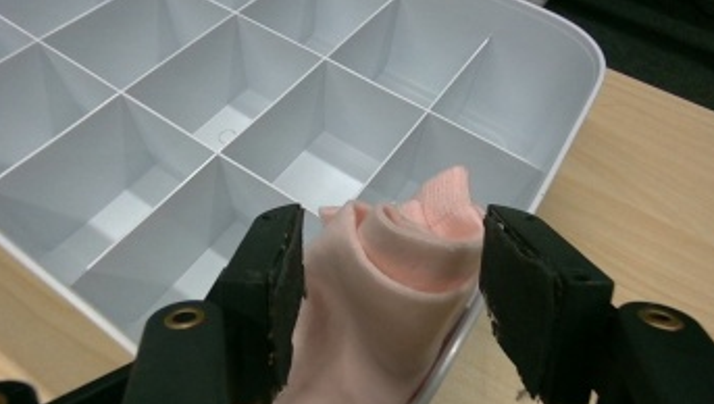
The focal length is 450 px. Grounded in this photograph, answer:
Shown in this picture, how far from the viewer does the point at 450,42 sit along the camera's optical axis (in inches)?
11.22

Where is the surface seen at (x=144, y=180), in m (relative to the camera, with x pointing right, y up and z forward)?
(-0.118, 0.012, 0.251)

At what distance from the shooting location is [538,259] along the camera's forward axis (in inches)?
2.97

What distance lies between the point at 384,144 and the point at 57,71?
17.8cm

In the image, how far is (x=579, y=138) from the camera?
0.305 metres

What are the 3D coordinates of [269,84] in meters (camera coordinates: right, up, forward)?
(-0.054, 0.073, 0.281)

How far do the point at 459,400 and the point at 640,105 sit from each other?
10.13 inches

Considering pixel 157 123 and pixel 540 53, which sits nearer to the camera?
pixel 157 123

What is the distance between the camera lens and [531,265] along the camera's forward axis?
0.075 metres

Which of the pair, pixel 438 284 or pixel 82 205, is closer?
pixel 438 284

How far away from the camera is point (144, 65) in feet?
0.950

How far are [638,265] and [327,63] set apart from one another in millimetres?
203

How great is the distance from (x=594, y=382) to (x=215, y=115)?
0.263 m

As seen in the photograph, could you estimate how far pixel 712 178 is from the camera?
0.959 feet

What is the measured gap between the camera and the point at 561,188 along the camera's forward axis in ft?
0.911

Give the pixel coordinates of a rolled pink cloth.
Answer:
[392,307]

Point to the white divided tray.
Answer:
[225, 119]

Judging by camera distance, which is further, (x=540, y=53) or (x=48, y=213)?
(x=540, y=53)

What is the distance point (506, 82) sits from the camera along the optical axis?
0.277m
